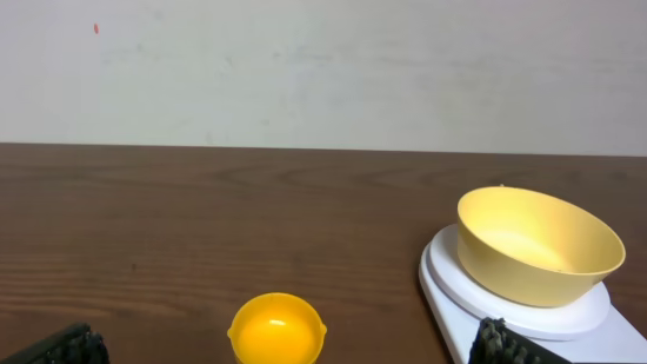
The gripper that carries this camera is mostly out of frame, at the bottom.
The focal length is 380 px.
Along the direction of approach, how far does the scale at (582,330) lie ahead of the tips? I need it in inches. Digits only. 5
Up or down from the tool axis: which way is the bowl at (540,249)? down
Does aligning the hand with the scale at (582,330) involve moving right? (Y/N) Y
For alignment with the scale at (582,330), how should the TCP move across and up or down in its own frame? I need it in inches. 8 right, then 5 down
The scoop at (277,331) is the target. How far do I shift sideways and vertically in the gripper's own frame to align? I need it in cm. 1 left, then 14 down
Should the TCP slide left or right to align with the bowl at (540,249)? right
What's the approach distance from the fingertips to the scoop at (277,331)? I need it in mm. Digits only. 149
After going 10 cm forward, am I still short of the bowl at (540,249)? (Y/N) Y
